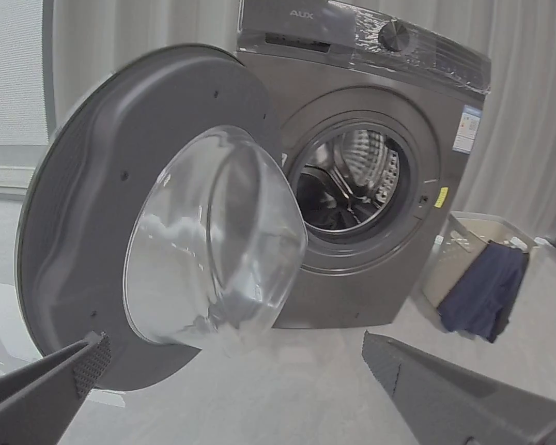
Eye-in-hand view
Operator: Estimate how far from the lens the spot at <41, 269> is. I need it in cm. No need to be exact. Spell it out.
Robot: Fourteen centimetres.
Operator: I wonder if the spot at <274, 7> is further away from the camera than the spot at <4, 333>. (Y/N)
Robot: N.
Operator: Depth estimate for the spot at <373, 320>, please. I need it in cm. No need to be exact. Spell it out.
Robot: Eighty-four centimetres.
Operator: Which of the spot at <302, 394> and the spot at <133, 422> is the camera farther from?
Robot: The spot at <302, 394>.
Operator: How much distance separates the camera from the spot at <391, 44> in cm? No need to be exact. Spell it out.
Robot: Forty-three centimetres.
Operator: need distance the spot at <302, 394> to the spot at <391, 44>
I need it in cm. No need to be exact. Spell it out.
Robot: Eighty centimetres.
